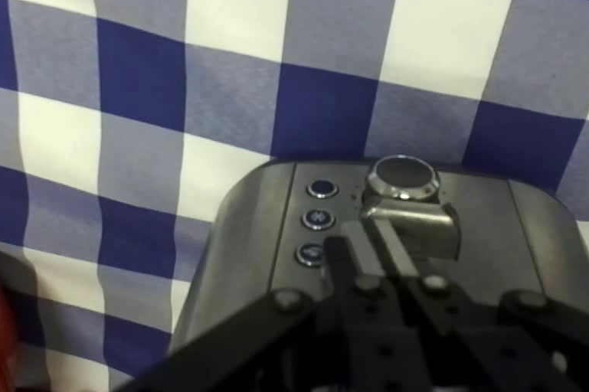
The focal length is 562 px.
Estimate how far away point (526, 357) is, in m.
0.10
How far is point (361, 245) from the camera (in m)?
0.15
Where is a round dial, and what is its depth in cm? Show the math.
Position in the image: (403, 177)
Opposite edges: (367, 178), (438, 178)
Span in pixels = 438 - 367 = 71 px
True span ≈ 2.3 cm
Depth = focal length × true span / span in pixels = 562 × 2.3 / 71 = 18.2 cm
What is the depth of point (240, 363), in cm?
9.9
